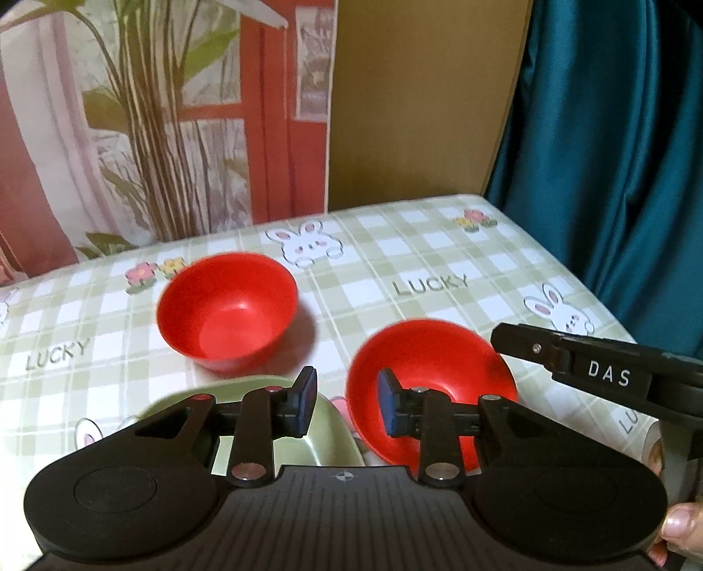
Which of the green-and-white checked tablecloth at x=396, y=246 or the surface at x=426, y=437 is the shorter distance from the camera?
the surface at x=426, y=437
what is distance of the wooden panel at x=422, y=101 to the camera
0.358 m
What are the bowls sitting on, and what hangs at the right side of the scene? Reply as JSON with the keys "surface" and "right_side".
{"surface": "table with a checked cloth", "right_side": "teal curtain"}
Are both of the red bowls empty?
Yes, both red bowls look empty.
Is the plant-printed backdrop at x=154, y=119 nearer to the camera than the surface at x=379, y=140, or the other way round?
the plant-printed backdrop at x=154, y=119
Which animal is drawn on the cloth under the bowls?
The cloth has cartoon white rabbits drawn on it.
